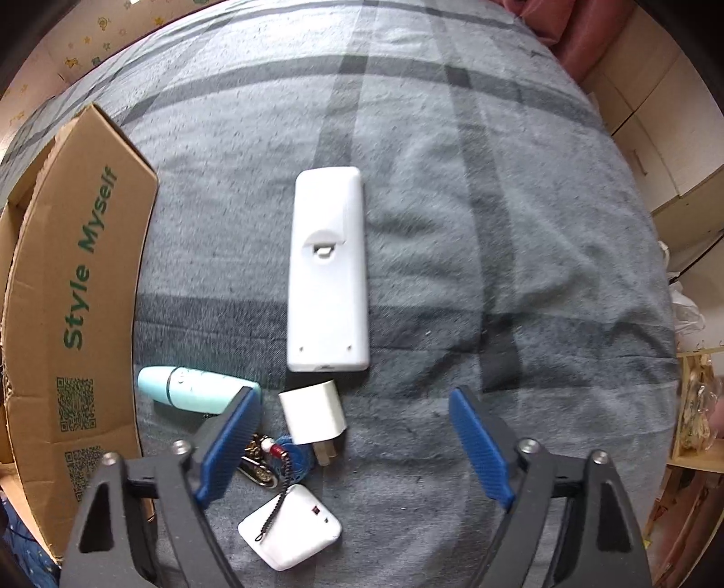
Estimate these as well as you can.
The bedspread located at (453,226) and point (232,212) are 6.0 inches apart.
Seen from the camera, the bedspread located at (453,226) lies at a depth of 6.6 inches.
Of point (200,360) and point (230,128), nearest the camera position is point (200,360).
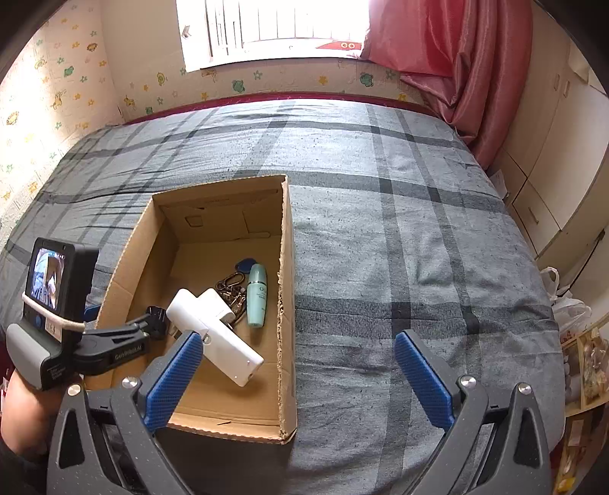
Point (343,179) and the open cardboard box located at (283,266) are 13.0 inches apart.
Seen from the camera, the teal tube located at (255,295) lies at a depth of 11.5 inches.
Of the blue tag located at (244,265) and the open cardboard box located at (283,266), nearest the camera position is the open cardboard box.
